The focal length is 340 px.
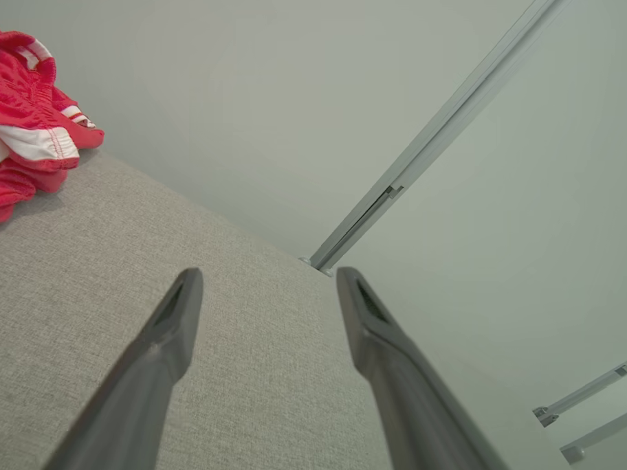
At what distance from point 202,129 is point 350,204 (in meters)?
0.349

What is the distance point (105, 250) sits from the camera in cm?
25.5

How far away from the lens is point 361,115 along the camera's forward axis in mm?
677

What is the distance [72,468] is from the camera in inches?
1.80

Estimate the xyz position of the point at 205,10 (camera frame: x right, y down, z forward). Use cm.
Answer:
(-18.1, -37.7, 56.1)

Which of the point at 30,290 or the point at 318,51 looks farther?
the point at 318,51

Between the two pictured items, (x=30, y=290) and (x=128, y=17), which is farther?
(x=128, y=17)

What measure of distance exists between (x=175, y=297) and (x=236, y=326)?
20.7cm

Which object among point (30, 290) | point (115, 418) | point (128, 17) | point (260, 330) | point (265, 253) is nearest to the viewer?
point (115, 418)

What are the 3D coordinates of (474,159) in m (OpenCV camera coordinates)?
(0.334, -0.157, 0.751)

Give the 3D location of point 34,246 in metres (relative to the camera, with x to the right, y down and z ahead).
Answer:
(-0.197, 0.007, 0.216)

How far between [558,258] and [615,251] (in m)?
0.144

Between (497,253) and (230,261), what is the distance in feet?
2.428

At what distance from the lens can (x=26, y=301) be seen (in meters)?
0.183

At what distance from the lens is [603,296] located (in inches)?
37.89

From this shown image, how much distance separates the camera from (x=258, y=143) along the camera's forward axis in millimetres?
679

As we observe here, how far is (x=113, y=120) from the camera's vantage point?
62.3 centimetres

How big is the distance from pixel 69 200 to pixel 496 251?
0.889 meters

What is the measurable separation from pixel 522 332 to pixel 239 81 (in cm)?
100.2

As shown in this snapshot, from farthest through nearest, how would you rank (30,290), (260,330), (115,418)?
(260,330)
(30,290)
(115,418)

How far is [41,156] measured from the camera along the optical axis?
21.4 centimetres

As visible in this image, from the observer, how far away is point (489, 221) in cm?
82.6

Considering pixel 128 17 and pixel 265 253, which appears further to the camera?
pixel 128 17
